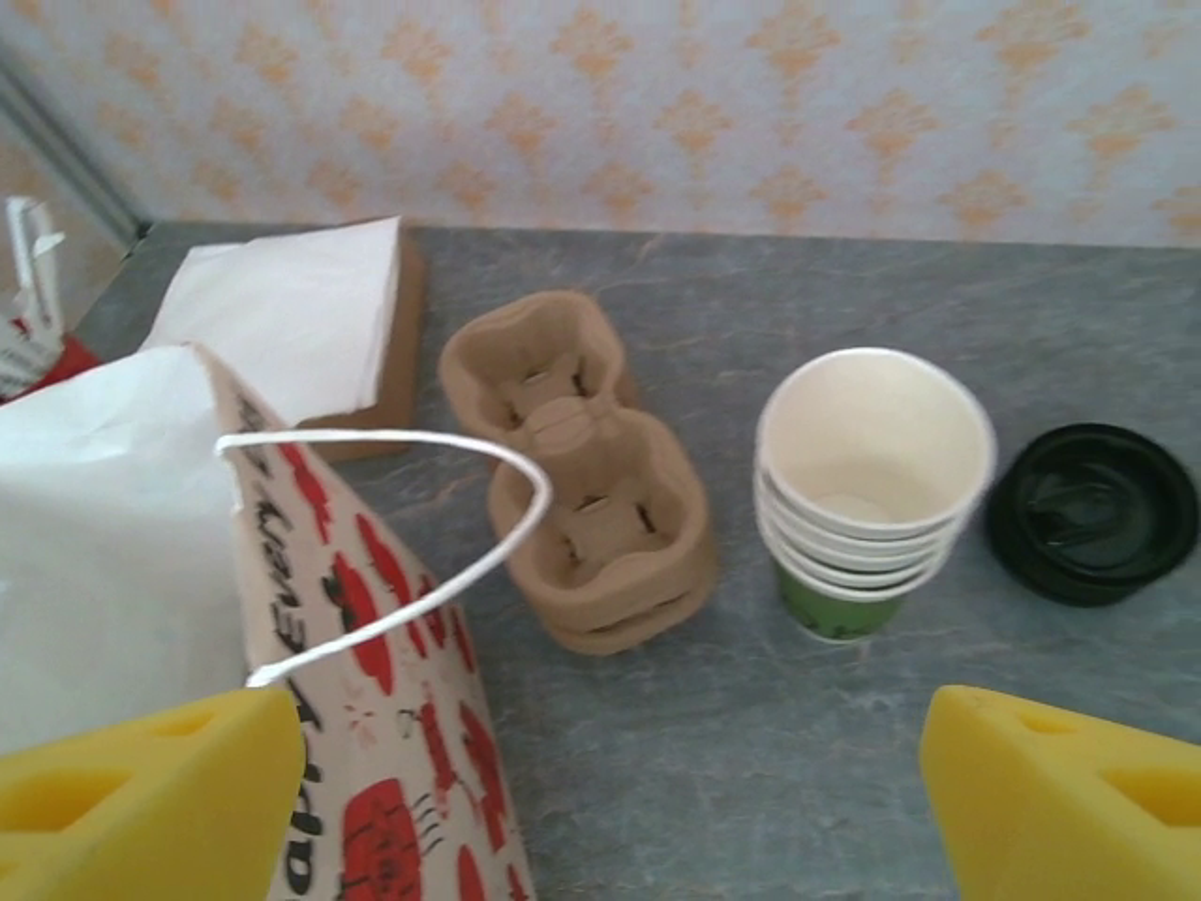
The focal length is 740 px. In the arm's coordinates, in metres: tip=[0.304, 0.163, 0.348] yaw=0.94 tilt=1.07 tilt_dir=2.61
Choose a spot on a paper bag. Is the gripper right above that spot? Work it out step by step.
Paper bag: at (402, 815)
Where the gripper would land: (732, 894)
Error right in the image ≈ -0.100 m
Error up in the image ≈ 0.013 m
Image right, in the arm's axes = (cos(yaw), sin(yaw)) = (cos(0.94), sin(0.94)) = (0.590, 0.808)
Image up, in the arm's axes = (-sin(yaw), cos(yaw)) = (-0.808, 0.590)
Move = error right × image right + error up × image up = -0.100 × (0.590, 0.808) + 0.013 × (-0.808, 0.590) = (-0.070, -0.073) m
New position = tip + move = (0.304, 0.163) + (-0.070, -0.073) = (0.234, 0.090) m
Length of the move = √((-0.070)² + (-0.073)²) = 0.101 m
Lined up (within 0.02 m)? 0.101 ≥ 0.02, so no
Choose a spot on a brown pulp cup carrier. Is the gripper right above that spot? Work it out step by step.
Brown pulp cup carrier: at (620, 564)
Where the gripper would land: (732, 894)
Error right in the image ≈ -0.037 m
Error up in the image ≈ 0.132 m
Image right, in the arm's axes = (cos(yaw), sin(yaw)) = (cos(0.94), sin(0.94)) = (0.590, 0.808)
Image up, in the arm's axes = (-sin(yaw), cos(yaw)) = (-0.808, 0.590)
Move = error right × image right + error up × image up = -0.037 × (0.590, 0.808) + 0.132 × (-0.808, 0.590) = (-0.128, 0.048) m
New position = tip + move = (0.304, 0.163) + (-0.128, 0.048) = (0.176, 0.211) m
Length of the move = √((-0.128)² + 0.048²) = 0.137 m
Lined up (within 0.02 m)? 0.137 ≥ 0.02, so no
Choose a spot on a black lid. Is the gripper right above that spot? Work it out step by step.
Black lid: at (1094, 505)
Where the gripper would land: (732, 894)
Error right in the image ≈ 0.213 m
Error up in the image ≈ 0.174 m
Image right, in the arm's axes = (cos(yaw), sin(yaw)) = (cos(0.94), sin(0.94)) = (0.590, 0.808)
Image up, in the arm's axes = (-sin(yaw), cos(yaw)) = (-0.808, 0.590)
Move = error right × image right + error up × image up = 0.213 × (0.590, 0.808) + 0.174 × (-0.808, 0.590) = (-0.015, 0.275) m
New position = tip + move = (0.304, 0.163) + (-0.015, 0.275) = (0.289, 0.438) m
Length of the move = √((-0.015)² + 0.275²) = 0.275 m
Lined up (within 0.02 m)? 0.275 ≥ 0.02, so no
